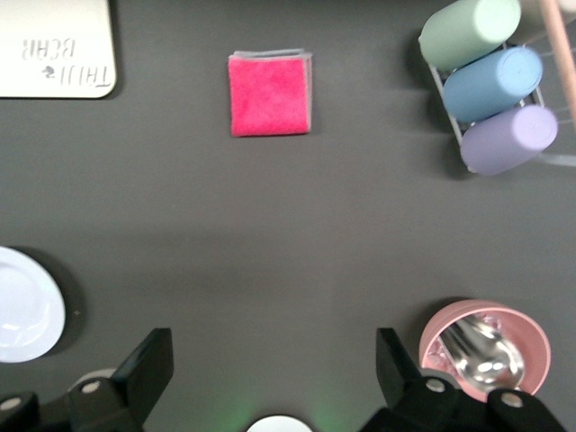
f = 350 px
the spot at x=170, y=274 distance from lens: 61.4 cm
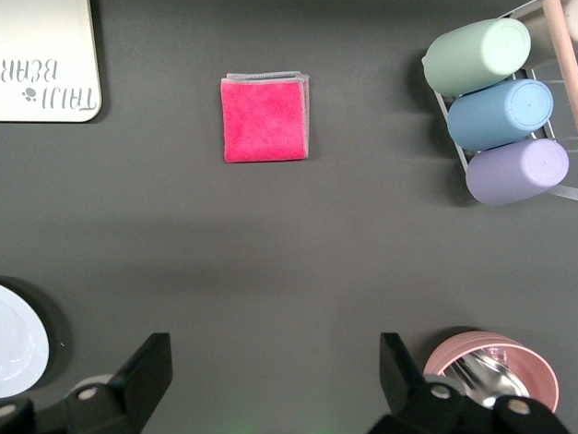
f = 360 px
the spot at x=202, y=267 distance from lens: 58.0 cm
